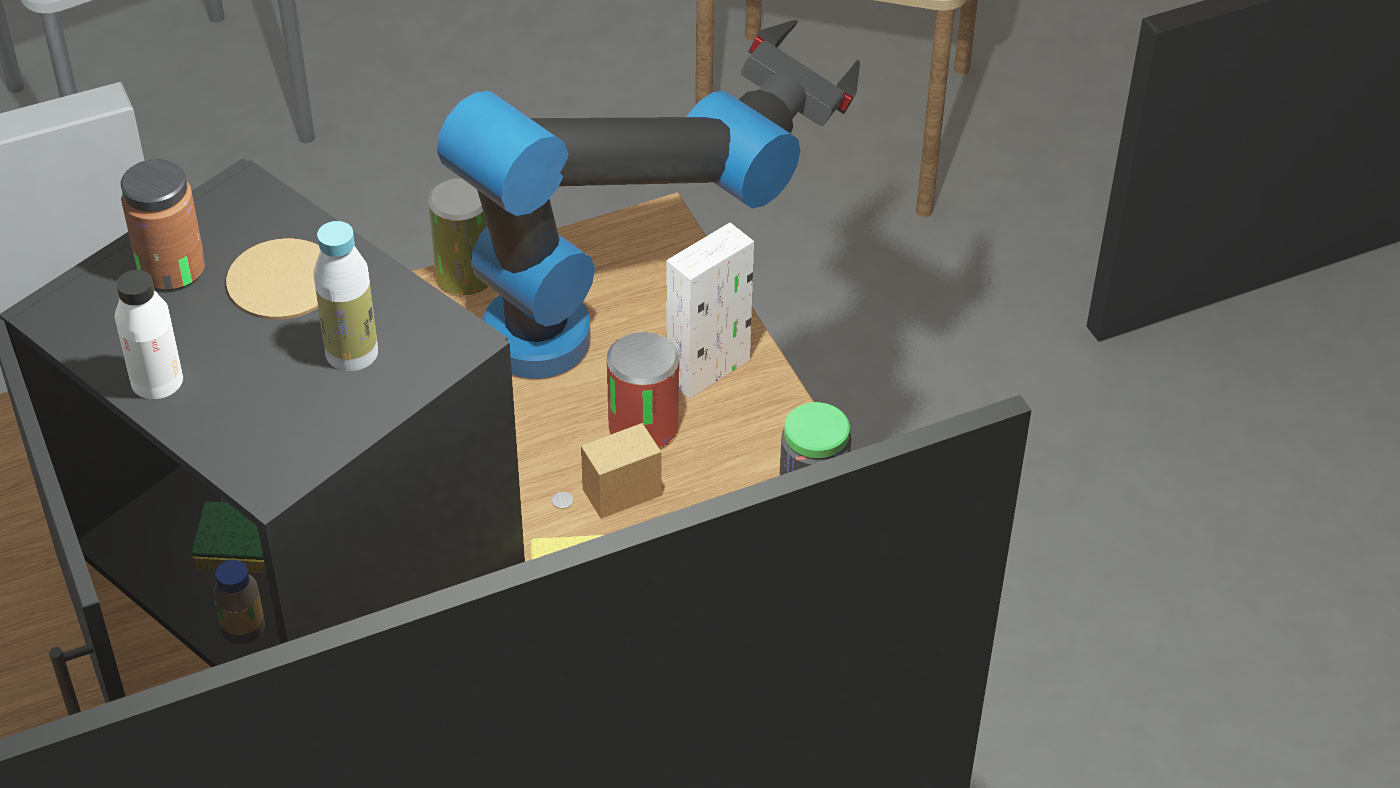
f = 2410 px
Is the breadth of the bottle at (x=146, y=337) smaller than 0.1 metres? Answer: yes
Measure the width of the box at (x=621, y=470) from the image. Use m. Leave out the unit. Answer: 0.09
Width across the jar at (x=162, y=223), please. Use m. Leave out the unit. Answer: 0.06
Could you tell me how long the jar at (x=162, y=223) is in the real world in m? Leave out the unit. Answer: 0.12
